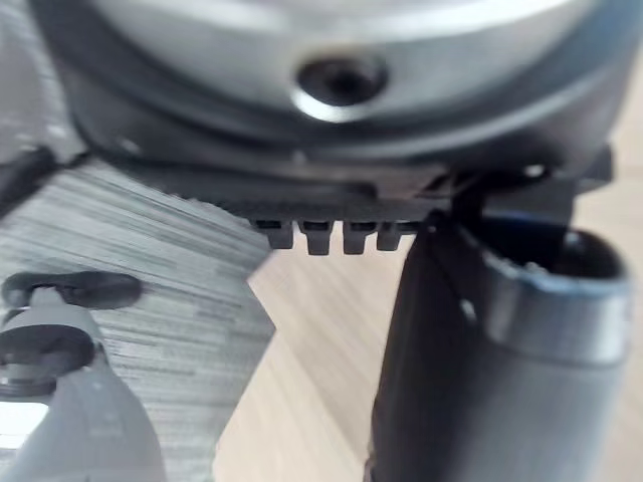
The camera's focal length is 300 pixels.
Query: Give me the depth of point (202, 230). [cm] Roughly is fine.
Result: About 62 cm from the camera.
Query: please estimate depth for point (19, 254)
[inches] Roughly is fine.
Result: Roughly 19 in from the viewpoint.
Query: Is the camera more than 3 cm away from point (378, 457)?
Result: Yes.
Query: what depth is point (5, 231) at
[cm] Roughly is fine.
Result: Estimated at 46 cm.
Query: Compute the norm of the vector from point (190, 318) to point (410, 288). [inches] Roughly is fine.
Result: 29 in
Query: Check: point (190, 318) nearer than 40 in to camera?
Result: Yes.
